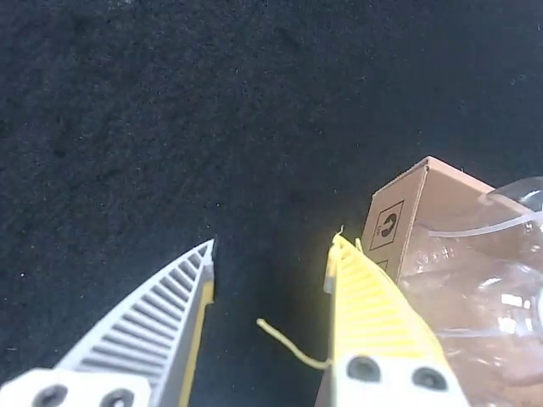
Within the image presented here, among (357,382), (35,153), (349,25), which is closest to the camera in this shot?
(357,382)

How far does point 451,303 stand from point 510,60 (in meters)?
0.190

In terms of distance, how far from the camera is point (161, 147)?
0.202m

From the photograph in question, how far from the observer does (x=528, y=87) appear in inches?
10.83

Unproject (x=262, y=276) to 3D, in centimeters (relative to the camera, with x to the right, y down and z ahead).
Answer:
(0.1, 3.9, 19.2)

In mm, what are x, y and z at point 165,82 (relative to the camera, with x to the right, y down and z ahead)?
(-53, -64, 214)

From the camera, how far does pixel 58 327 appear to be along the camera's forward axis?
16.7 centimetres

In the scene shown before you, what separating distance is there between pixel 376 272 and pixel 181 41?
0.175 m

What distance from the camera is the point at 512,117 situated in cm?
26.2

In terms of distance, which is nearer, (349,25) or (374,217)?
(374,217)

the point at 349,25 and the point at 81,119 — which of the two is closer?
the point at 81,119

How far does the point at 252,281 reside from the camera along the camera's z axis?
0.190 meters

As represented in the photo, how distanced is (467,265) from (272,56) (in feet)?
0.537

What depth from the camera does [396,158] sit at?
0.755 ft

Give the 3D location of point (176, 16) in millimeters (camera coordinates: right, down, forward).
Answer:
(-50, -107, 229)

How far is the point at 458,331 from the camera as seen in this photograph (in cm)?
20.1

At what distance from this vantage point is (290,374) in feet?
0.596

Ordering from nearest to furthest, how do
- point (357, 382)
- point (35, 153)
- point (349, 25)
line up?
1. point (357, 382)
2. point (35, 153)
3. point (349, 25)

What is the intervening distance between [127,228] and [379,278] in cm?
12.3

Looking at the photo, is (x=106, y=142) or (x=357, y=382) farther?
(x=106, y=142)

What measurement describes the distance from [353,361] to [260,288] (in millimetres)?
112

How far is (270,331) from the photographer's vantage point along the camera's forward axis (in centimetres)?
18.3

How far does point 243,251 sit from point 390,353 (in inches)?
4.53
